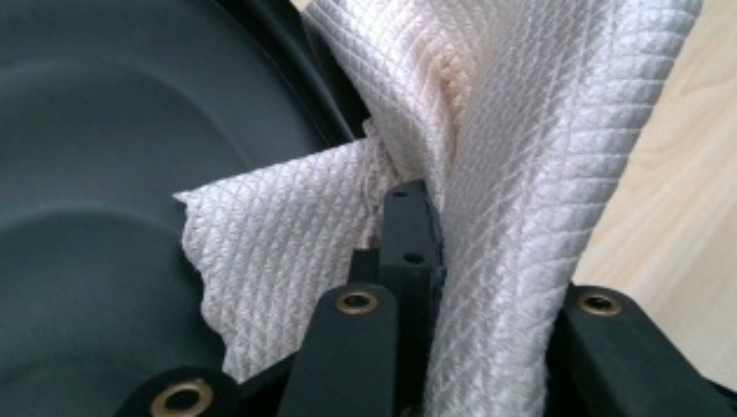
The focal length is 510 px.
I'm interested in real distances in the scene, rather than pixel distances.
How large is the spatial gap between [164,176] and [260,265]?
4.8 cm

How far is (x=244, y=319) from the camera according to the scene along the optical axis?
16.1 centimetres

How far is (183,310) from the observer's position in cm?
17.2

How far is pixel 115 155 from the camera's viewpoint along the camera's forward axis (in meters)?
0.175

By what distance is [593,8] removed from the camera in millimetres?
76

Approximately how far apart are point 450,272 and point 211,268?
107 millimetres

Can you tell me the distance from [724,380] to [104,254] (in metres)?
0.295

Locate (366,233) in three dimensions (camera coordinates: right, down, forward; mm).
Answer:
(0, 7, 156)

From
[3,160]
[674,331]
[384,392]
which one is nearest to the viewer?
[384,392]

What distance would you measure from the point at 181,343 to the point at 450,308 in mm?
120

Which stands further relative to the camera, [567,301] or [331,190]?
[331,190]

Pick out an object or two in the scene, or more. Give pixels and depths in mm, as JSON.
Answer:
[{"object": "white quilted cloth", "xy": [518, 94], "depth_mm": 80}]

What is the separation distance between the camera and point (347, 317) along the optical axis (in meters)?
0.071

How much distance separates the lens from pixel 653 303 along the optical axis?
27.8cm

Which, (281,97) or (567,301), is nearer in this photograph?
(567,301)

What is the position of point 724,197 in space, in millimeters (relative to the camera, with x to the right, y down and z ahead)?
(228, -7, 308)

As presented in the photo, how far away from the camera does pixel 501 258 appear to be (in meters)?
0.073

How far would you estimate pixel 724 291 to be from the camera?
27.8cm
